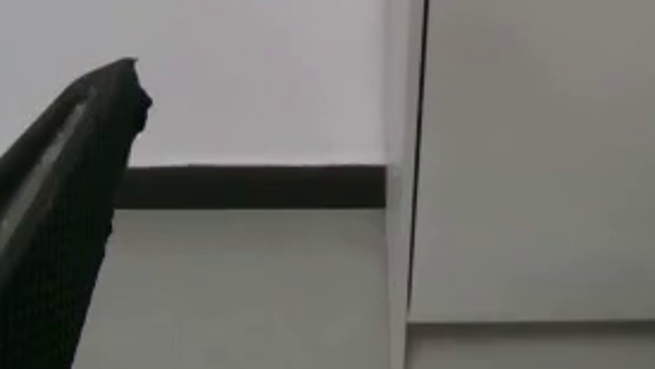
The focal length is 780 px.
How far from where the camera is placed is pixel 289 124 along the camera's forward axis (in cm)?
80.6

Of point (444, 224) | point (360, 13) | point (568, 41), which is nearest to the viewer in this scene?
point (568, 41)

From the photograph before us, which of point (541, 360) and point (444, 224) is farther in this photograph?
point (541, 360)

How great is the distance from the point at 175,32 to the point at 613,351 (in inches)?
20.16

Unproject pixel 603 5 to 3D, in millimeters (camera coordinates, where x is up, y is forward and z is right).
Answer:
(101, 423, 157)

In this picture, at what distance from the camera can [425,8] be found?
425mm

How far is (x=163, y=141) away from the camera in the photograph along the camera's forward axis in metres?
0.818

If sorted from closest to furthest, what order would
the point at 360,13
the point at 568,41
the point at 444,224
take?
the point at 568,41
the point at 444,224
the point at 360,13

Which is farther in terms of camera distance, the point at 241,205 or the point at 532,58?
the point at 241,205

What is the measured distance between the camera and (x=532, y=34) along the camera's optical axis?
436 mm

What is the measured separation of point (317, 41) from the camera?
0.734 m

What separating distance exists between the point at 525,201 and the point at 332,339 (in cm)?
29.9

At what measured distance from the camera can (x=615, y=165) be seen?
0.512 metres

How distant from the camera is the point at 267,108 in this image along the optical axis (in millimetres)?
791

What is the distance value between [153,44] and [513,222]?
386 mm

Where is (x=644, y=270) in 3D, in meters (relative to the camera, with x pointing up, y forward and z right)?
(-0.066, 0.593, 0.246)

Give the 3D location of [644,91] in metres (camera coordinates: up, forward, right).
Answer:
(0.058, 0.468, 0.197)

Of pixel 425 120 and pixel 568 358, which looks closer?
pixel 425 120

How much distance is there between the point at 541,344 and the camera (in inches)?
28.91

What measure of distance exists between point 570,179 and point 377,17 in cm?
27.3

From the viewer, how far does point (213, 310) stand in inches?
31.21

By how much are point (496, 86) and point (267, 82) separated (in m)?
0.347

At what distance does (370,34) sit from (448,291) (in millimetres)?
261
